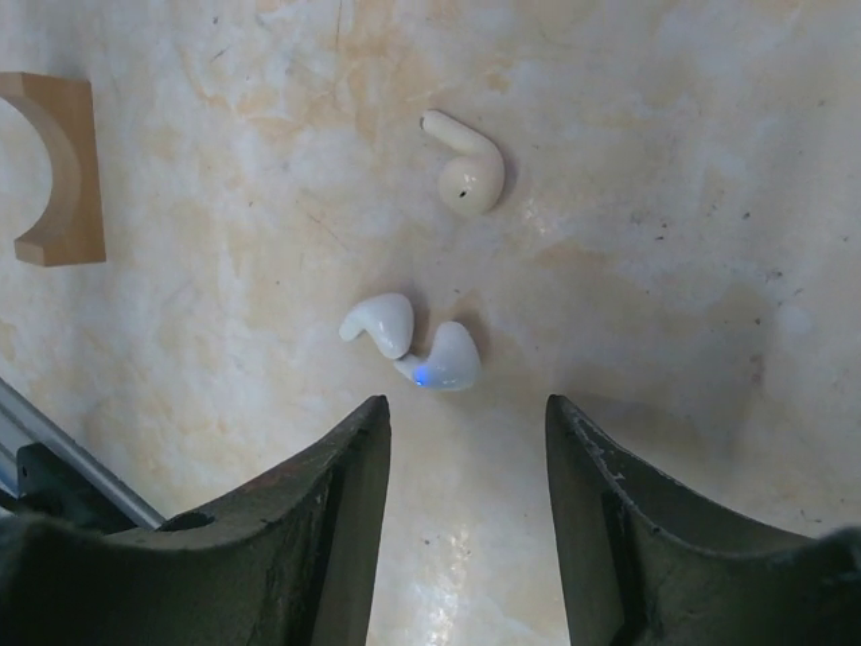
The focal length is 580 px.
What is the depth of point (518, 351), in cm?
15.5
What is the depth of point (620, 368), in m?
0.141
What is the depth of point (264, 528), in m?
0.067
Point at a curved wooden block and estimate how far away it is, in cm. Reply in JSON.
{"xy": [62, 241], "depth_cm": 24.2}
